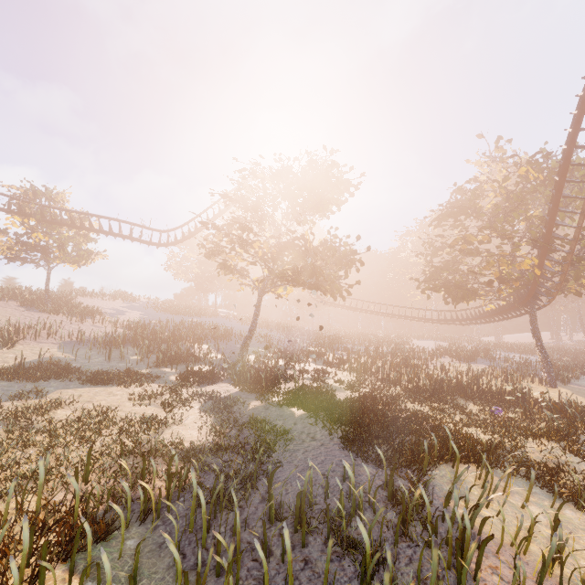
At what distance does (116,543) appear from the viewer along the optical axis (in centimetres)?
520

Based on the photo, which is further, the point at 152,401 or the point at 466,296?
the point at 466,296

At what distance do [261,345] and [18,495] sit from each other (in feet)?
75.8

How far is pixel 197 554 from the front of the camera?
4824 mm

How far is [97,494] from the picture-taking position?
5977mm

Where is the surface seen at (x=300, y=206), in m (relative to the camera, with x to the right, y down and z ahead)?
(0.52, -5.81, 19.67)

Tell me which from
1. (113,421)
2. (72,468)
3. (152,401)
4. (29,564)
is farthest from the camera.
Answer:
(152,401)

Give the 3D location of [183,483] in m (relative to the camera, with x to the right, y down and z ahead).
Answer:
(-2.68, 4.67, 7.17)

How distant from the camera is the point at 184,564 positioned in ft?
15.9

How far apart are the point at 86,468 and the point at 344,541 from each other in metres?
5.94

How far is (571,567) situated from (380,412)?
7.94m

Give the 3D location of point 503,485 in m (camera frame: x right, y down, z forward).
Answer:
(6.41, 5.88, 8.90)

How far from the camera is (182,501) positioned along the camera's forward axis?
21.2 feet

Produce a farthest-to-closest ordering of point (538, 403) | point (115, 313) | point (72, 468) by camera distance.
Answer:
point (115, 313) > point (538, 403) > point (72, 468)

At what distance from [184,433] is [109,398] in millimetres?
5173

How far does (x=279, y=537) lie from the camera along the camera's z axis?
560 centimetres

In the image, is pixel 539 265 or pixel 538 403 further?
pixel 539 265

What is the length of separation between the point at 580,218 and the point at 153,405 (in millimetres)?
25732

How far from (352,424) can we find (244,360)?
34.3ft

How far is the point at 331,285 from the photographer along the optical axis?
19.9 m

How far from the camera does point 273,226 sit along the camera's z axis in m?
21.0

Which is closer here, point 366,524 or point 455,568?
point 455,568

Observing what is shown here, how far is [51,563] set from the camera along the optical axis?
178 inches
